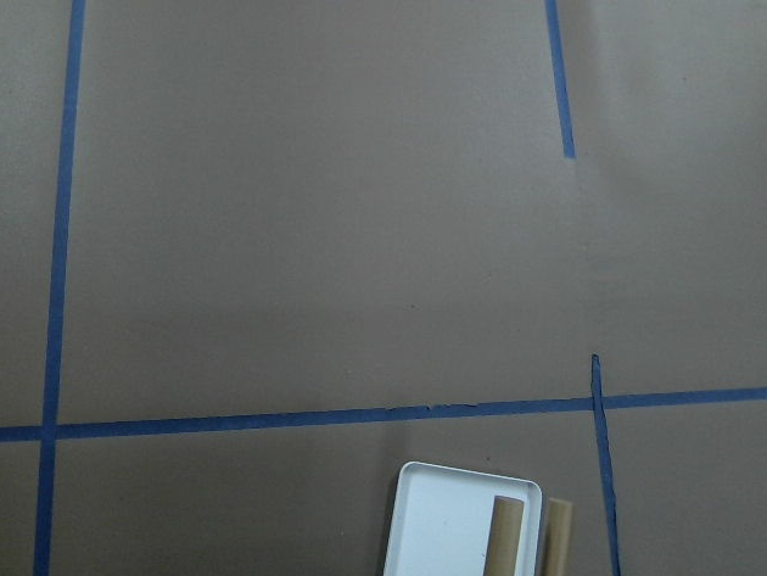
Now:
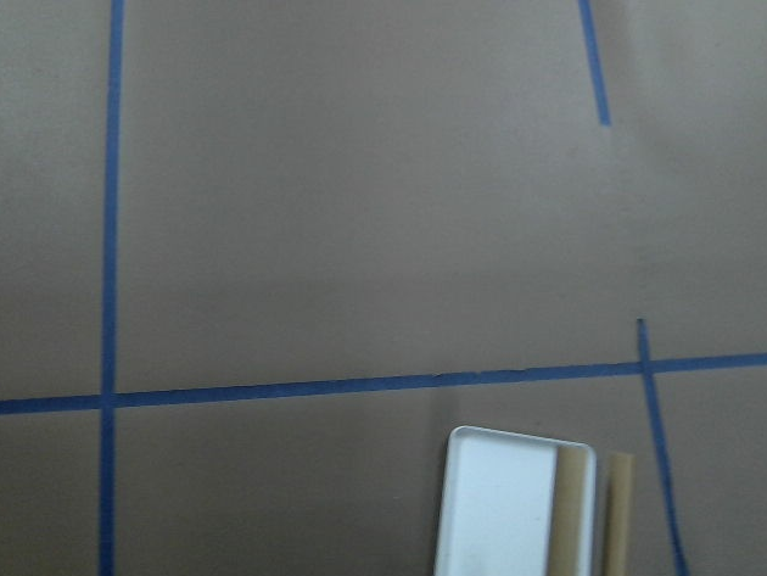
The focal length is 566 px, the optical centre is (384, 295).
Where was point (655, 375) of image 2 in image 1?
[606, 411]
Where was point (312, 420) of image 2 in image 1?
[260, 453]
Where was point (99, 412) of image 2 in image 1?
[39, 444]
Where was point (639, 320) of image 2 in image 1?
[594, 356]
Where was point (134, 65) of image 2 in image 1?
[89, 82]
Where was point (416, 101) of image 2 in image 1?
[379, 129]
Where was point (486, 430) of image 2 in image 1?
[436, 466]
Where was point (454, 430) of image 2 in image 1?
[404, 465]
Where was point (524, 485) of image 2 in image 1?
[472, 521]
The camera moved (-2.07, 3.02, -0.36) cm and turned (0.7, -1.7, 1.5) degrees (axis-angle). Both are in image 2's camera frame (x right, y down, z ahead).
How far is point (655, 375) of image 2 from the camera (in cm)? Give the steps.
Same point in image 1: (606, 411)
Lens distortion: small
Without the rotation = (606, 411) rotated by (-0.7, 1.7, -1.5) degrees = (629, 414)
Shift in y = 414 - 375 = 39 px
Pixels from centre = 414 - 295 = 119 px
Depth = (focal length · move down - pixels from centre · move ahead) / shift = (566 · 3.02 - 119 · (-0.36)) / 39 = (1709.32 - (-42.84)) / 39 = 1752.16 / 39 = 44.9 cm
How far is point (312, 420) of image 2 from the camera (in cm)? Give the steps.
Same point in image 1: (260, 453)
Lens distortion: small
Without the rotation = (260, 453) rotated by (-0.7, 1.7, -1.5) degrees = (281, 462)
Shift in y = 462 - 420 = 42 px
Pixels from centre = 462 - 295 = 167 px
Depth = (focal length · move down - pixels from centre · move ahead) / shift = (566 · 3.02 - 167 · (-0.36)) / 42 = (1709.32 - (-60.12)) / 42 = 1769.44 / 42 = 42.1 cm
